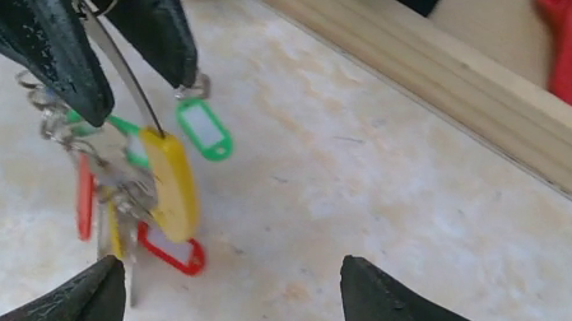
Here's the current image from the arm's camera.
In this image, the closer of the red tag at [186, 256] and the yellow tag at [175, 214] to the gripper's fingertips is the yellow tag.
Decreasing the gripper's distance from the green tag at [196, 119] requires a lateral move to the left.
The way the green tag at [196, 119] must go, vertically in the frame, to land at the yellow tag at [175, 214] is down.
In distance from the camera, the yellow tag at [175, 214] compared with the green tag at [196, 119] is closer.
